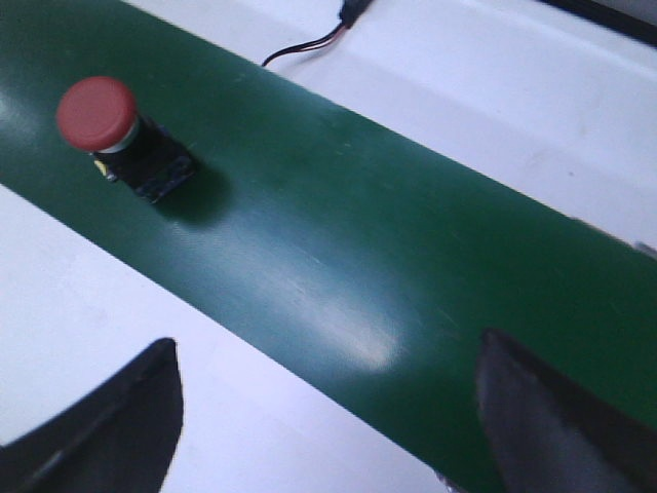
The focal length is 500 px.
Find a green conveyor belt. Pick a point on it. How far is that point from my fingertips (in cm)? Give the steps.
Where the fingertips would meet: at (338, 373), depth ≈ 11.7 cm
Green conveyor belt: at (350, 251), depth ≈ 28.0 cm
Ahead = object depth − fingertip depth = 28.0 − 11.7 = 16.3 cm
Right of the fingertips ≈ 1.1 cm
Down from the fingertips ≈ -2.3 cm
Straight-line distance = √(ahead² + right² + down²) = √(16.3² + 1.1² + (-2.3)²) = 16.5 cm
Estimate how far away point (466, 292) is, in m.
0.27
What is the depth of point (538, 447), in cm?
8.6
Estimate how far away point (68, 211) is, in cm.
30.5
